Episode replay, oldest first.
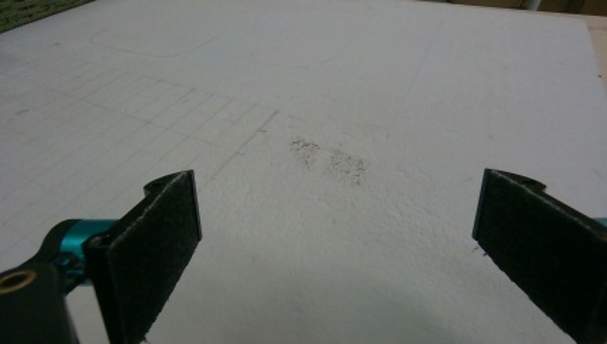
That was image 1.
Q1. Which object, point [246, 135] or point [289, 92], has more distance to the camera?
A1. Point [289, 92]

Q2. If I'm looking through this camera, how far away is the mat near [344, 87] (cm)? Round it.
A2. 24 cm

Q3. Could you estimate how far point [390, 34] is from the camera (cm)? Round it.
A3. 30 cm

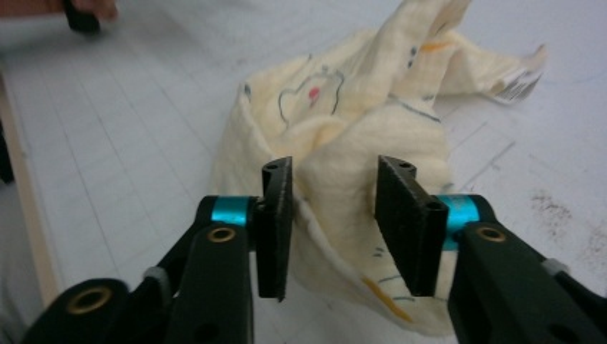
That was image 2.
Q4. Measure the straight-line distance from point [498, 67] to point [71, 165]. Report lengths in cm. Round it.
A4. 28 cm

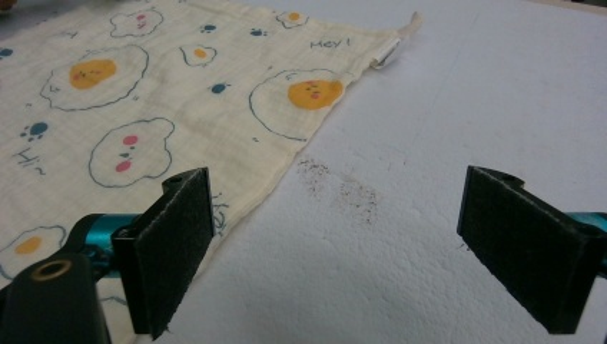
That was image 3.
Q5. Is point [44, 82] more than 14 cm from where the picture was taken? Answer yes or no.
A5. Yes

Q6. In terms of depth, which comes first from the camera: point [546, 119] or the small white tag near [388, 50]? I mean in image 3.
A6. Point [546, 119]

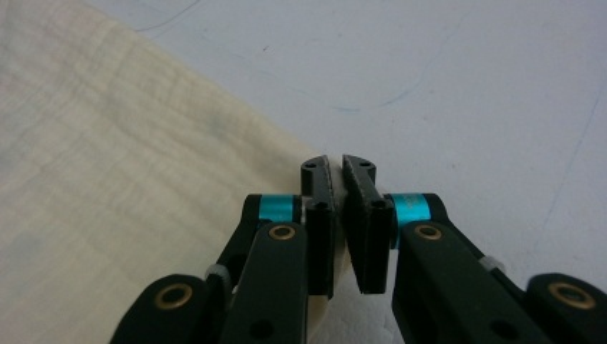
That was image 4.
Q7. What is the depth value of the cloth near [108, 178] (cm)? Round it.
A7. 13 cm

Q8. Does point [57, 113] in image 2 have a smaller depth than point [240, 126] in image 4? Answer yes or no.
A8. No

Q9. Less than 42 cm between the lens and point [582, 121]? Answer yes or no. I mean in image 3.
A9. Yes

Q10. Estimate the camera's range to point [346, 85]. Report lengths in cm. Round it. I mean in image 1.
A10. 24 cm

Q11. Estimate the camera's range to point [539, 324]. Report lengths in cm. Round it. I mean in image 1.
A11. 11 cm

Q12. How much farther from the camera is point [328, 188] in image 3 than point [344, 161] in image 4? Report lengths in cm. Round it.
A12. 5 cm

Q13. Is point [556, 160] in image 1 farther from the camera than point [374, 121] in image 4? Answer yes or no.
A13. Yes

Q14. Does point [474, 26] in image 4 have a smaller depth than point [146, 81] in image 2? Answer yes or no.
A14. Yes

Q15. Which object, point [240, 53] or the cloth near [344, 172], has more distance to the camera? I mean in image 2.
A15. Point [240, 53]

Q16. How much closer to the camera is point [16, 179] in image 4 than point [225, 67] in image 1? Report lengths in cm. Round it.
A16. 14 cm

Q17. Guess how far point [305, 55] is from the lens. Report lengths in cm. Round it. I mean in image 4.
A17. 16 cm

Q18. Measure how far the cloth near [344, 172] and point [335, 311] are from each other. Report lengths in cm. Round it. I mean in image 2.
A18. 7 cm

